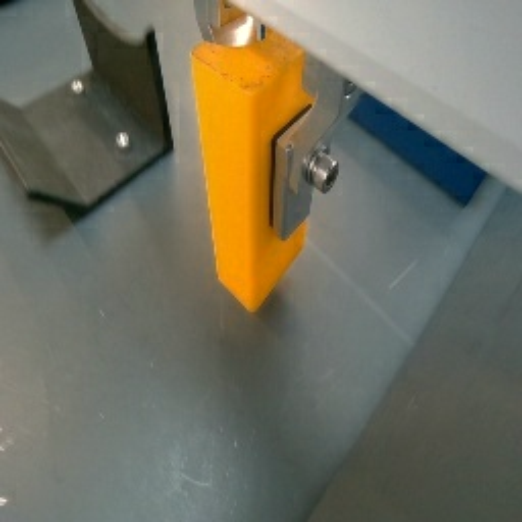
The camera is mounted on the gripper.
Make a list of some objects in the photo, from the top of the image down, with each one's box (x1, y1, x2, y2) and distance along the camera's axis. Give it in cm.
- black metal bracket: [0, 0, 173, 210], 25.6 cm
- blue block: [351, 94, 487, 204], 24.5 cm

